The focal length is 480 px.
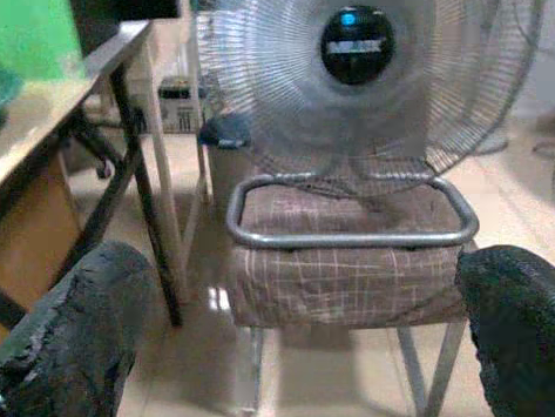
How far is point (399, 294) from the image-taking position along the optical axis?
68.7 cm

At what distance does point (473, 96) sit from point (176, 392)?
2.523 feet

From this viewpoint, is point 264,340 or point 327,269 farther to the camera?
point 264,340

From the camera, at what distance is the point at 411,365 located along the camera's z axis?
0.97 m

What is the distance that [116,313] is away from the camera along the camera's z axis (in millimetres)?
80

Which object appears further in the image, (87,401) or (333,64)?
(333,64)

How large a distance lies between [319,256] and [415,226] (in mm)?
172

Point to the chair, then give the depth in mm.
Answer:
[350,255], 706 mm

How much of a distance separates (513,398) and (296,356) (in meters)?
0.97

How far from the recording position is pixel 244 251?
2.363ft

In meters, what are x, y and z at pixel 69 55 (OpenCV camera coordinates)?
(-0.228, -0.167, 0.525)

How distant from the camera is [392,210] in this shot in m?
0.79

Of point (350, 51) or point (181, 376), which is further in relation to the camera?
point (181, 376)

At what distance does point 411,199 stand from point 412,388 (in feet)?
1.32

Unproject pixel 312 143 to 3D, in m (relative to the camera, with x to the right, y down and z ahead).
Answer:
(0.052, -0.095, 0.714)

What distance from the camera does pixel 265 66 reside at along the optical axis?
25.33 inches

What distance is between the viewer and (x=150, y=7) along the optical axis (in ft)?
2.56

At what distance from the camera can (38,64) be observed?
53.1 centimetres
